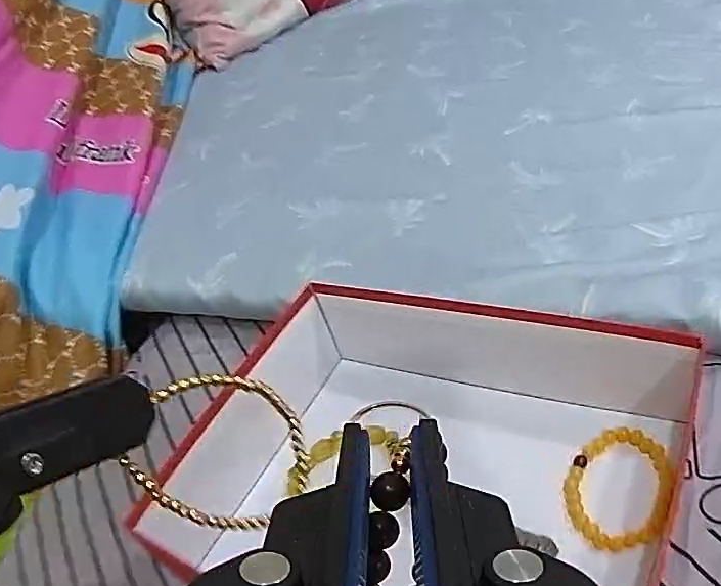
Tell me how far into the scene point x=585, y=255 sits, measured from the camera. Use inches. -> 14.8
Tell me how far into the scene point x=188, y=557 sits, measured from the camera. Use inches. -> 12.2
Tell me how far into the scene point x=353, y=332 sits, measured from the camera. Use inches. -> 15.4
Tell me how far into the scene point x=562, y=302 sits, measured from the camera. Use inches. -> 13.8
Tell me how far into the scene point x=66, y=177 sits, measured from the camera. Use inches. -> 22.6
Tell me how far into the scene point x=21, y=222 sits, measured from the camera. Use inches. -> 19.7
